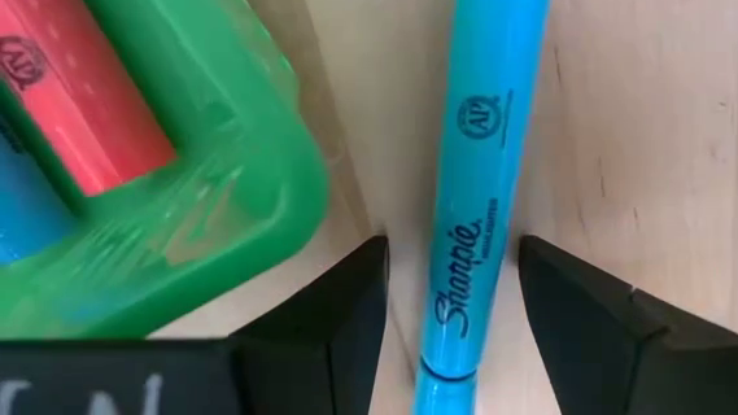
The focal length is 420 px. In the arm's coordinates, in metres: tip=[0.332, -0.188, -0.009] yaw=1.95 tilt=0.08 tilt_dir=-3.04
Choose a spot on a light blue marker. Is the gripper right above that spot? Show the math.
Light blue marker: at (479, 195)
Where the gripper would land: (457, 258)
Gap right in the image ≈ 0.001 m
Gap up in the image ≈ 0.022 m
Image right, in the arm's axes = (cos(yaw), sin(yaw)) = (cos(1.95), sin(1.95)) = (-0.370, 0.929)
Image up, in the arm's axes = (-sin(yaw), cos(yaw)) = (-0.929, -0.370)
Move = gap right * image right + gap up * image up = 0.001 * (-0.370, 0.929) + 0.022 * (-0.929, -0.370) = (-0.021, -0.007) m
New position = tip + move = (0.332, -0.188) + (-0.021, -0.007) = (0.311, -0.195) m
Length of the move = sqrt((-0.021)^2 + (-0.007)^2) = 0.022 m
Lined up (within 0.02 m)? 0.022 >= 0.02, so no
